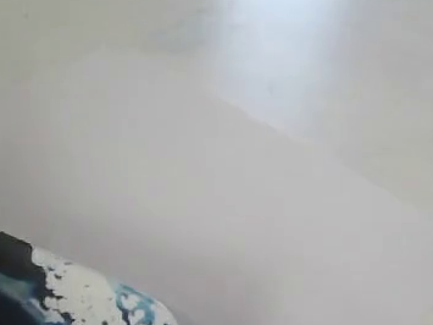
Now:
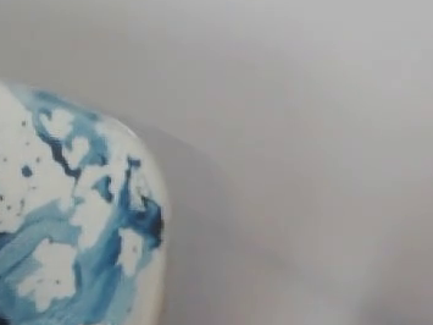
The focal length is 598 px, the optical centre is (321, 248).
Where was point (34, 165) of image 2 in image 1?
[110, 321]
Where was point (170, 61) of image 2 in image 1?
[185, 272]
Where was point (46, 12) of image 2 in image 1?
[118, 235]
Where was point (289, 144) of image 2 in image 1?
out of view
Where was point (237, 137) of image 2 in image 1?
[217, 319]
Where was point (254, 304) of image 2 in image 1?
out of view
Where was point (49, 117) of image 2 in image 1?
[125, 298]
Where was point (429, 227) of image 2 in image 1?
out of view
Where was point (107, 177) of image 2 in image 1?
out of view
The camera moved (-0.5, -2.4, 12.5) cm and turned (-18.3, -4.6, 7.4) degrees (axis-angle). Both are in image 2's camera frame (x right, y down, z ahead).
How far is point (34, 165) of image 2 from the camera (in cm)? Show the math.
Match in image 1: (110, 321)
Lens distortion: small
Corrected for the turn = (110, 321) rotated by (18.3, 4.6, -7.4) degrees = (160, 152)
Parallax in x = 160 − 34 = 126 px
Pixels from centre = 160 − 321 = -161 px
Depth = (focal length × move right − pixels from centre × move ahead) / parallax = (598 × (-0.5) − (-161) × 12.5) / 126 = (-299 − (-2012.5)) / 126 = 1713.5 / 126 = 13.6 cm
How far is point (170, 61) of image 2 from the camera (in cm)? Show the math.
Match in image 1: (185, 272)
Lens distortion: small
Corrected for the turn = (185, 272) rotated by (18.3, 4.6, -7.4) degrees = (223, 93)
Parallax in x = 223 − 170 = 53 px
Pixels from centre = 223 − 321 = -98 px
Depth = (focal length × move right − pixels from centre × move ahead) / parallax = (598 × (-0.5) − (-98) × 12.5) / 53 = (-299 − (-1225)) / 53 = 926 / 53 = 17.5 cm
